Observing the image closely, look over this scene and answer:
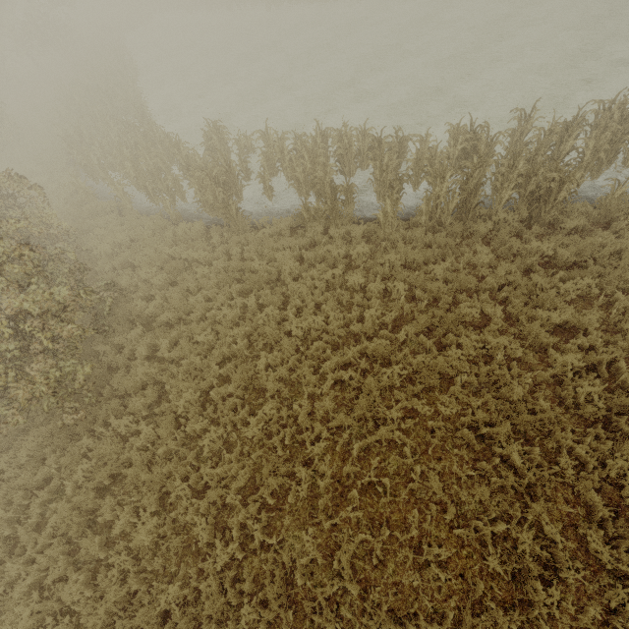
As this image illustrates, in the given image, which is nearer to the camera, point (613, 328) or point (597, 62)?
point (613, 328)

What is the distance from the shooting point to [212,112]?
19844mm

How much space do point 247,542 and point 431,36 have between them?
93.0 feet

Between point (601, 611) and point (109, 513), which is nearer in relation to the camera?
point (601, 611)

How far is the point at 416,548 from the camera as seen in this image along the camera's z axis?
5633mm

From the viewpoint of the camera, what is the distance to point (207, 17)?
34.5 metres

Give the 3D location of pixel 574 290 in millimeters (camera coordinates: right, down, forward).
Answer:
(6577, -609, 7957)

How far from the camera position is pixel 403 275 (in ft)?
28.6

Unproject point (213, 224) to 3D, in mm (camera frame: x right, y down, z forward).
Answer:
(-3664, -3270, 11438)

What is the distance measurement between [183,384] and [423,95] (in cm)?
1800

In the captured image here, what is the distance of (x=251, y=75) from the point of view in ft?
73.7

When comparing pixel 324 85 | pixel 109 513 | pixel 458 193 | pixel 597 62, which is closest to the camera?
pixel 109 513

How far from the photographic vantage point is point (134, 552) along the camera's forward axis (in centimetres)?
636

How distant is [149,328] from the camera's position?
31.8 ft

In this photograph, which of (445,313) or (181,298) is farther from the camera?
(181,298)

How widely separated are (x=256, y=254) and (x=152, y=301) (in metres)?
3.48

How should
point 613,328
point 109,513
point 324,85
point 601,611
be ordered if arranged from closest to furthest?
point 601,611 → point 109,513 → point 613,328 → point 324,85

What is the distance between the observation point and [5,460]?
7562 millimetres

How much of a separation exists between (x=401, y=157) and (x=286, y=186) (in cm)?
470

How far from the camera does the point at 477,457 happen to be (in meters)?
6.27
